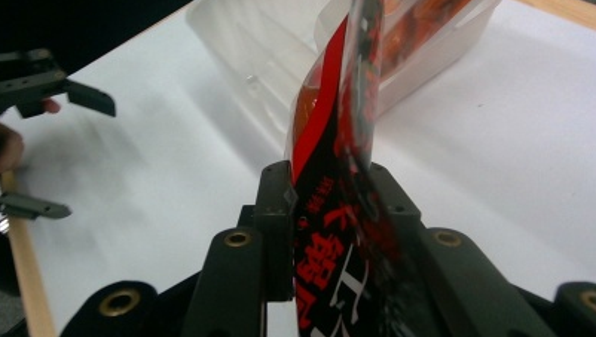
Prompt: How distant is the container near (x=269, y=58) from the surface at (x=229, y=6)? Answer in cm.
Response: 6.9 cm

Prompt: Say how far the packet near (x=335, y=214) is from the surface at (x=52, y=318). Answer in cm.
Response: 27.3 cm

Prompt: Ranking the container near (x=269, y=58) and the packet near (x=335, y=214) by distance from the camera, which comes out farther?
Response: the container

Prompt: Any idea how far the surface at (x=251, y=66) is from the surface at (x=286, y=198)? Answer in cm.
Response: 26.3 cm

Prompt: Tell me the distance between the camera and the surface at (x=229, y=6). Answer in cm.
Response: 27.3 cm

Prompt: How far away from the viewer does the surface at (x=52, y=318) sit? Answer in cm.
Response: 24.2 cm

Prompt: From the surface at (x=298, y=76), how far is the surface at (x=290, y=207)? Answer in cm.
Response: 25.7 cm

